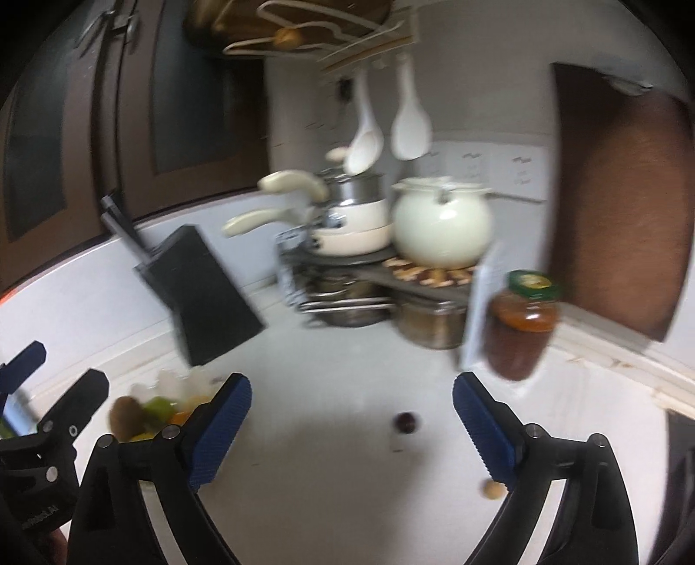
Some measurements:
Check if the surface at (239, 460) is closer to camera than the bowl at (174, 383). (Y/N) Y
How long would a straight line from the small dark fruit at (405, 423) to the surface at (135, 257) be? Roughly 50.8 cm
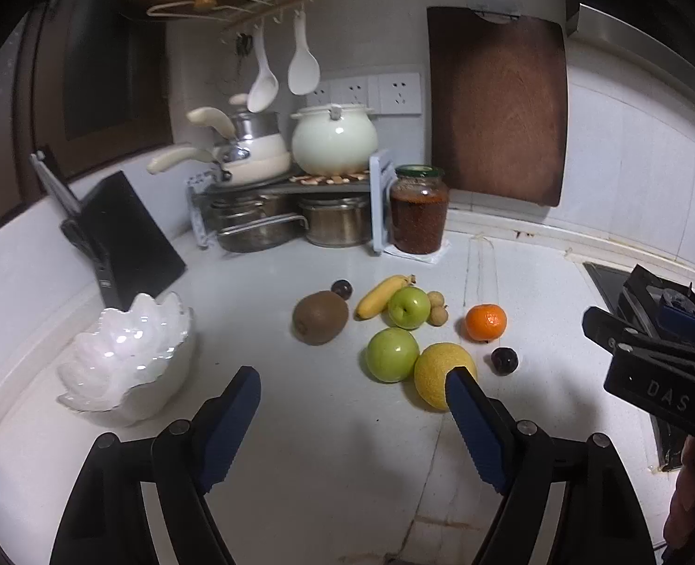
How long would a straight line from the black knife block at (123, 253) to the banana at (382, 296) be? Roughly 40.1 cm
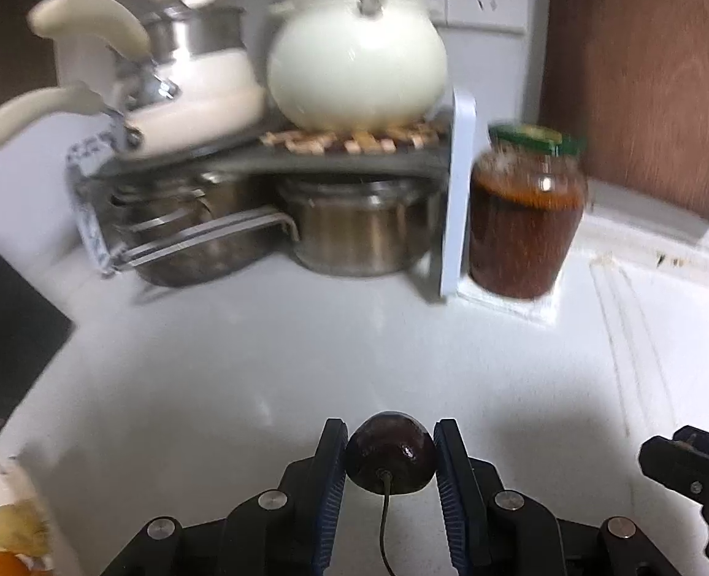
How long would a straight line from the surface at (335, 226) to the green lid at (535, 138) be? Roughly 17.8 cm
